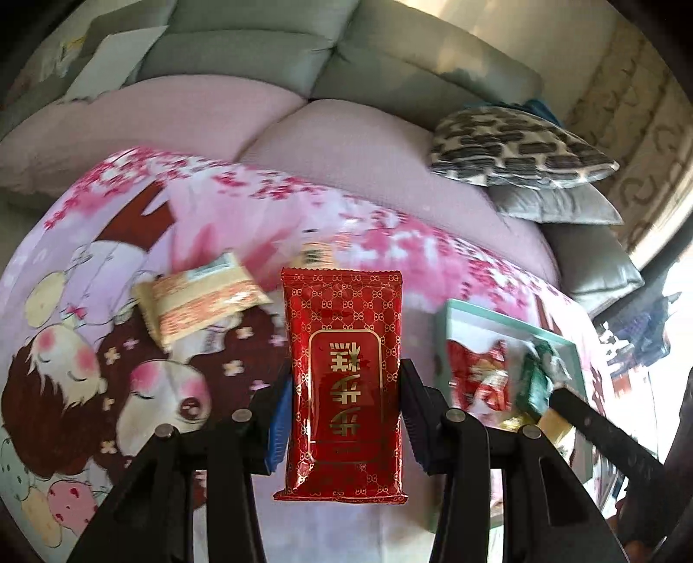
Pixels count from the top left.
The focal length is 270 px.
(1) Is it the case that the pink cartoon-print cloth near (130, 260) lies farther from the camera than pixel (518, 271)? If something is missing from the image, reply 'NOT_FOUND'.
Solution: nope
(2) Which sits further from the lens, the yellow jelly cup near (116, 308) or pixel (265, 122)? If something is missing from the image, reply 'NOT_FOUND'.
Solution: NOT_FOUND
